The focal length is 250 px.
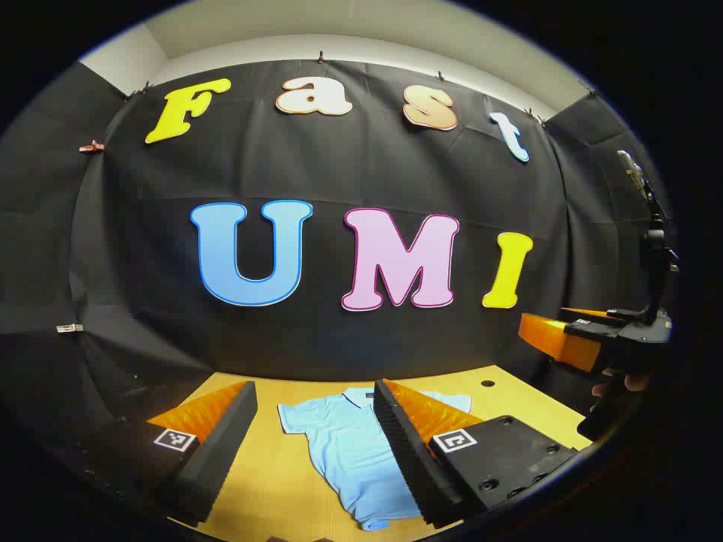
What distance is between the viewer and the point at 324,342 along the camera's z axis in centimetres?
67.2

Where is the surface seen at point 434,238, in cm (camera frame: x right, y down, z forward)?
(21.4, -10.6, 67.8)

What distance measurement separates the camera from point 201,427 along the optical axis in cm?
6.6

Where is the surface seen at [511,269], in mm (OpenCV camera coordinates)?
(536, -11, 742)

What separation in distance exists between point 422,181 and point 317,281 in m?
0.449

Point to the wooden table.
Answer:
(273, 482)

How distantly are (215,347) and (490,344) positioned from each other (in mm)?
961

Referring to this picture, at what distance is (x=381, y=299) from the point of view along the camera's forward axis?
670 mm

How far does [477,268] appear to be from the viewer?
72.2 centimetres

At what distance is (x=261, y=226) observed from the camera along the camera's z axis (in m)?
0.574

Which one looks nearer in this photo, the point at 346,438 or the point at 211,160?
the point at 346,438

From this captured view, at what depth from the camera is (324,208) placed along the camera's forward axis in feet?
1.998

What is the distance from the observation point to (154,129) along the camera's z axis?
0.441 metres

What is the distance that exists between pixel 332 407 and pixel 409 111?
105.4cm

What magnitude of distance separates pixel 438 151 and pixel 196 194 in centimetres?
73.1

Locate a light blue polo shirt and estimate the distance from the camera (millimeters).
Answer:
(342, 451), 391 millimeters

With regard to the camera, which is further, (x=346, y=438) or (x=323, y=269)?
(x=323, y=269)

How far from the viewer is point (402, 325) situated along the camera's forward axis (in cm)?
70.4

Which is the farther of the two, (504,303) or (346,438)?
(504,303)
